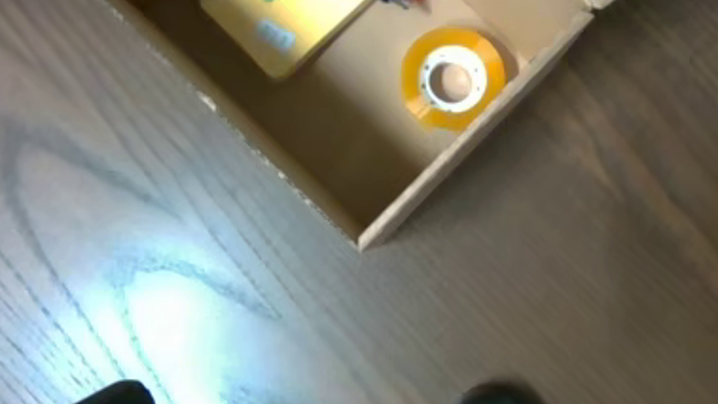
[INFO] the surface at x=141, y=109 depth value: 14.1 inches
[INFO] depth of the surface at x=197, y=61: 13.8 inches
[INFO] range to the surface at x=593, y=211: 12.9 inches
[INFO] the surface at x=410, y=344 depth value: 13.2 inches
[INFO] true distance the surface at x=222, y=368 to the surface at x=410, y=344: 4.0 inches
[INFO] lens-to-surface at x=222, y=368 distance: 13.6 inches
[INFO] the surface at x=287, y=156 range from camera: 13.5 inches
